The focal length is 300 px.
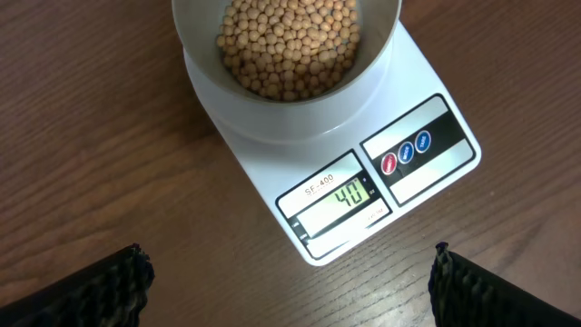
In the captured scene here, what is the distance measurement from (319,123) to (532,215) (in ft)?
0.61

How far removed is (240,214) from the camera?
0.23 m

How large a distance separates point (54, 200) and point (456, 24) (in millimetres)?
354

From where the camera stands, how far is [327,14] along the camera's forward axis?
0.616ft

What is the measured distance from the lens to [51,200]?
242 millimetres

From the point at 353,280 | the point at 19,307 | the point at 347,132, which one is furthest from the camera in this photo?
the point at 353,280

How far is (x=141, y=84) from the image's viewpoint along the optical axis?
0.24m

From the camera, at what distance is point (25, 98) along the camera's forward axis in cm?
24.5

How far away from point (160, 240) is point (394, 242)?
0.19 meters

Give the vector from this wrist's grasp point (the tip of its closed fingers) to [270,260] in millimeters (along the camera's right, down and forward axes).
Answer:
(-16, 42, 137)

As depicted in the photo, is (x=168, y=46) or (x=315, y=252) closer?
(x=315, y=252)

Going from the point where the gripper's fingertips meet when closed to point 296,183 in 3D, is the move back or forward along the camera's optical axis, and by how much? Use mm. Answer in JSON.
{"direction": "forward", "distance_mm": 115}

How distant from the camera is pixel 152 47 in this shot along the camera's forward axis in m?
0.24

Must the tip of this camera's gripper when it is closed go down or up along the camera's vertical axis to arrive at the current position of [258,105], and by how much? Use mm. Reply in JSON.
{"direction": "up", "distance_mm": 67}

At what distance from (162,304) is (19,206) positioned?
146 mm

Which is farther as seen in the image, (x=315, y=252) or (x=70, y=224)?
(x=70, y=224)

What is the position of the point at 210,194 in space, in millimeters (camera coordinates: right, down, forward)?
(-66, 25, 236)

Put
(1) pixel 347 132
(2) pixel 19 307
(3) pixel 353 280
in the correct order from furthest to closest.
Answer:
(3) pixel 353 280 → (1) pixel 347 132 → (2) pixel 19 307

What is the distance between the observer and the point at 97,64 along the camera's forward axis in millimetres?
243

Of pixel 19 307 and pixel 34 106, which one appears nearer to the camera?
pixel 19 307

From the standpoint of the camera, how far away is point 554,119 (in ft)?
0.74

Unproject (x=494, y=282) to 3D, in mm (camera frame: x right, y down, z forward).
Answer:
(48, 28, 70)

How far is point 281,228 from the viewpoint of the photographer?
0.23 m

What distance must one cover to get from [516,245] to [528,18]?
176mm

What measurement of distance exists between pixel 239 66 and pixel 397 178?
13.3 cm

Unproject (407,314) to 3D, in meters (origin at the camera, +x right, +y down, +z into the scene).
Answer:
(0.089, 0.117, 0.226)

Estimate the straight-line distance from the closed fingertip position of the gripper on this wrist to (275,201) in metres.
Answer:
0.12
